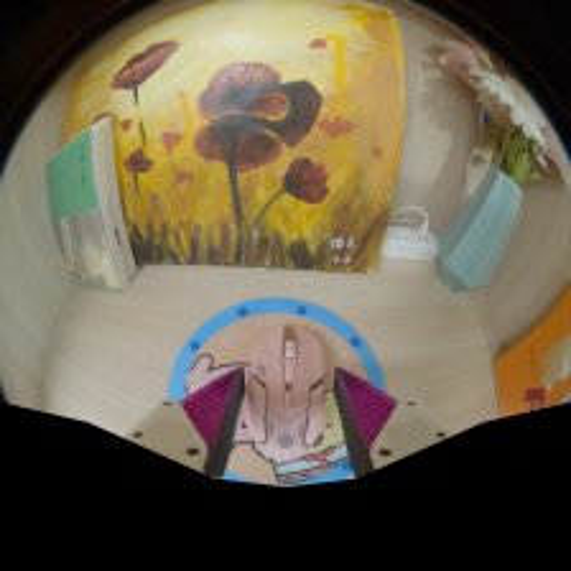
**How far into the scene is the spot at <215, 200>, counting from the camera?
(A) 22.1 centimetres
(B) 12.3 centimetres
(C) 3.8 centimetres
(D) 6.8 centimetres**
A

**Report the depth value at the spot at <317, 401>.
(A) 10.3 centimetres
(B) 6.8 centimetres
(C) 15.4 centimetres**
C

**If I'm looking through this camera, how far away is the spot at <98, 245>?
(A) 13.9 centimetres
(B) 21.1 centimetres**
B

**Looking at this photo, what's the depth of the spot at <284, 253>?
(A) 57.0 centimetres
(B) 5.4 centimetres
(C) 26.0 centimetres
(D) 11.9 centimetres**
C

